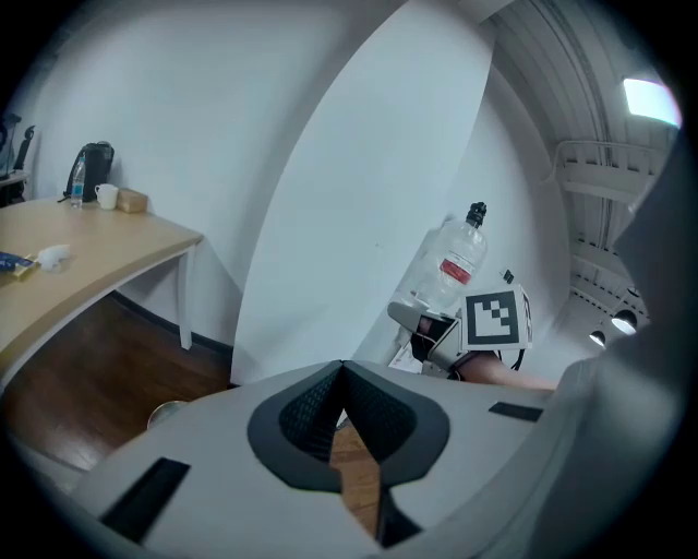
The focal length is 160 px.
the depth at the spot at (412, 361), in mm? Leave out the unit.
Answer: 842
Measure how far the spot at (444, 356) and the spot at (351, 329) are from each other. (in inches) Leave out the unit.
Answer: 21.2
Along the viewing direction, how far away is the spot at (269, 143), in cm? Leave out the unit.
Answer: 55.0
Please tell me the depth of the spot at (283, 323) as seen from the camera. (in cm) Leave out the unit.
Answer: 60.0
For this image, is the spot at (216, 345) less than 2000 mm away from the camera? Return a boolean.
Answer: True
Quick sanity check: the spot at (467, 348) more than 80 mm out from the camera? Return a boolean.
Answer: True
